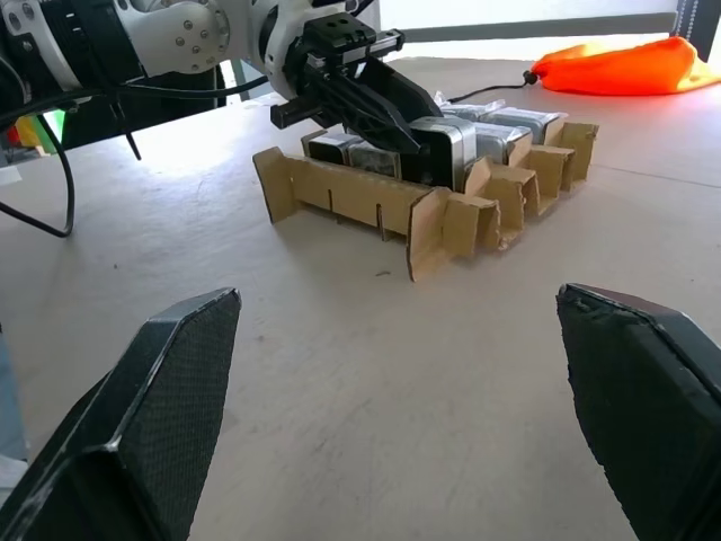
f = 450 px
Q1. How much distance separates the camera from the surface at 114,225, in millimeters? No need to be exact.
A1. 357 mm

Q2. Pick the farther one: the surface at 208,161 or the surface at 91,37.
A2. the surface at 208,161

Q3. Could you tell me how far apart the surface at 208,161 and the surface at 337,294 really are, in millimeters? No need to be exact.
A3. 296 mm

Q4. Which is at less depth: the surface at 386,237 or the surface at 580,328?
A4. the surface at 580,328

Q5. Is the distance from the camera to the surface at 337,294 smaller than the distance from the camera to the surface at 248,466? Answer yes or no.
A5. no

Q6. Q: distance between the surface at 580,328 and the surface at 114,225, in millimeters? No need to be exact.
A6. 362 mm

